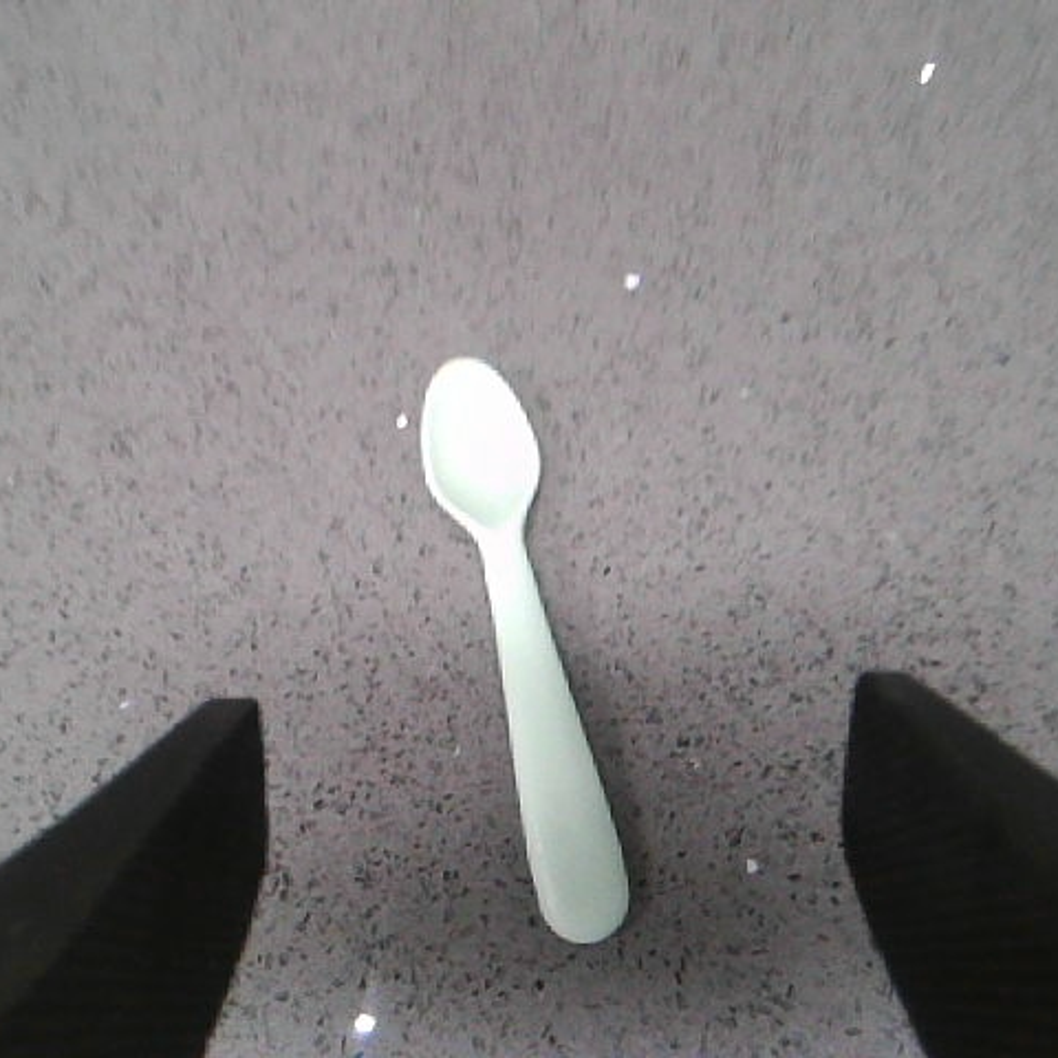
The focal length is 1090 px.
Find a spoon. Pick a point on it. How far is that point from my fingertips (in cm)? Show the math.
Where the fingertips would meet: pixel (552, 757), depth ~ 12.0 cm
Spoon: pixel (474, 435), depth ~ 32.0 cm
Ahead = object depth - fingertip depth = 32.0 - 12.0 = 20.0 cm
Right of the fingertips ~ -2.2 cm
Down from the fingertips ~ -4.5 cm
Distance = sqrt(ahead**2 + right**2 + down**2) = sqrt(20.0**2 + (-2.2)**2 + (-4.5)**2) = 20.6 cm
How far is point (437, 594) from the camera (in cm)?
31.0
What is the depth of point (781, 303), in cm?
35.2
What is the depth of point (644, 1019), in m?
0.26
